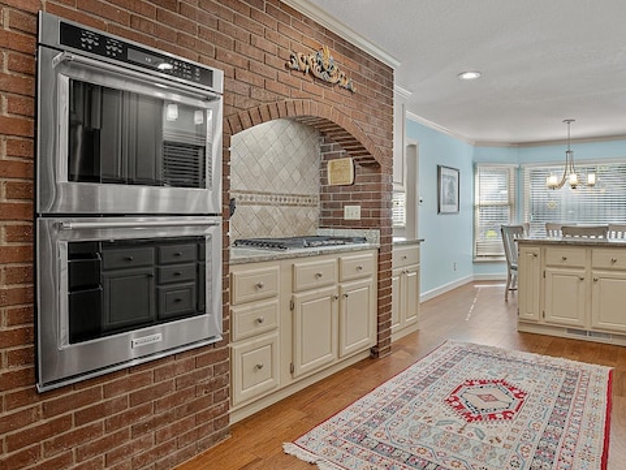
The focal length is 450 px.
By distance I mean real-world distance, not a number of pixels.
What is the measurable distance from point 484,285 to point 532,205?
1747 millimetres

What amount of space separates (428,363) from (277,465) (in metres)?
1.63

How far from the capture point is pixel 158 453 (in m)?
1.98

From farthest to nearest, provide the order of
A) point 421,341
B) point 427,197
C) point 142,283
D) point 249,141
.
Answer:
point 427,197 → point 421,341 → point 249,141 → point 142,283

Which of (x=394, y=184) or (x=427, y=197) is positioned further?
(x=427, y=197)

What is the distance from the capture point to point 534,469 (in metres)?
1.94

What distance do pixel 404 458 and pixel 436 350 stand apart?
5.57ft

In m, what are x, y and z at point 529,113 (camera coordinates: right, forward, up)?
(2.70, 5.40, 1.51)

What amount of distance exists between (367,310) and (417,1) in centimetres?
212

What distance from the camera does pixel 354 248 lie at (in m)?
3.21

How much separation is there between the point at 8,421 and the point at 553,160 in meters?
7.87

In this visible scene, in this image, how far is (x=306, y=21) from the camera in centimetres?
275

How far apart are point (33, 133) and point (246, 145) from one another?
173 centimetres

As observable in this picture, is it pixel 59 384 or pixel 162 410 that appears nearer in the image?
pixel 59 384

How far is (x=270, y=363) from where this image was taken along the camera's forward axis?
8.47 ft

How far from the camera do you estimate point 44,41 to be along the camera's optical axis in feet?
5.10

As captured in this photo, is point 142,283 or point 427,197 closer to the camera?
point 142,283

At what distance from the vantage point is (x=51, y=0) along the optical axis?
160 cm

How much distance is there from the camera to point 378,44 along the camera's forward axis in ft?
10.8

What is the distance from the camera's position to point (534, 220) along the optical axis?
749cm

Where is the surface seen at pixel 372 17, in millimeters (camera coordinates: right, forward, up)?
(393, 2858, 1417)

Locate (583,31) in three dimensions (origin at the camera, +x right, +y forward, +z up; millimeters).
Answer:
(1866, 2956, 1398)

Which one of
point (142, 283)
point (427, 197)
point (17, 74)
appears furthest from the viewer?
point (427, 197)
